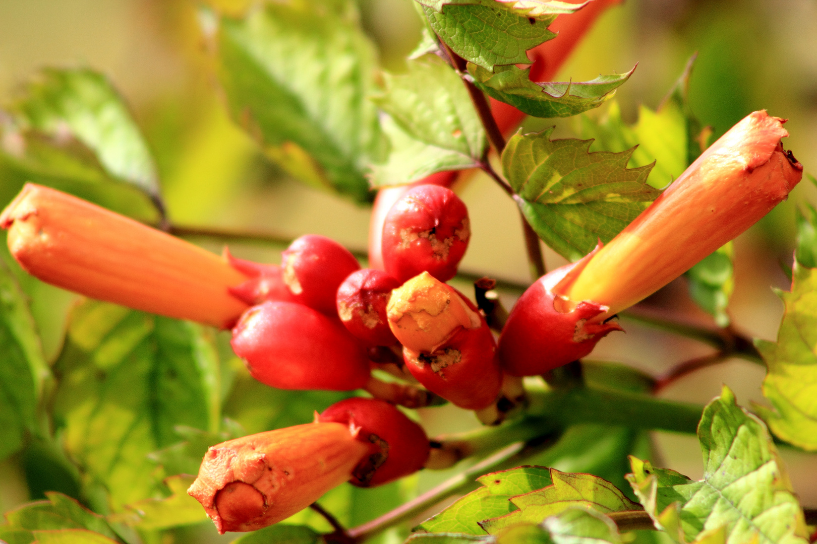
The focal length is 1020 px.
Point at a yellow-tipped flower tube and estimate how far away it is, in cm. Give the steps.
Pixel: (651, 248)
Edge pixels: (504, 365), (786, 135)
Size in the image = sqrt((786 - 504)**2 + (365 - 135)**2) = 364 px
True size ~ 4.8 cm
Distance = focal length * true size / size in the image = 1020 * 4.8 / 364 = 13.5 cm
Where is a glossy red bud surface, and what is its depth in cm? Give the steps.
Pixel: (299, 348)
Edge pixels: (234, 329), (367, 371)
Size in the image = sqrt((367 - 234)**2 + (371 - 329)**2) = 139 px
True size ~ 2.1 cm
Distance = focal length * true size / size in the image = 1020 * 2.1 / 139 = 15.4 cm
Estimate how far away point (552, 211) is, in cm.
14.7
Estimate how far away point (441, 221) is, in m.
0.14
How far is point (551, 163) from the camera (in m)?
0.14
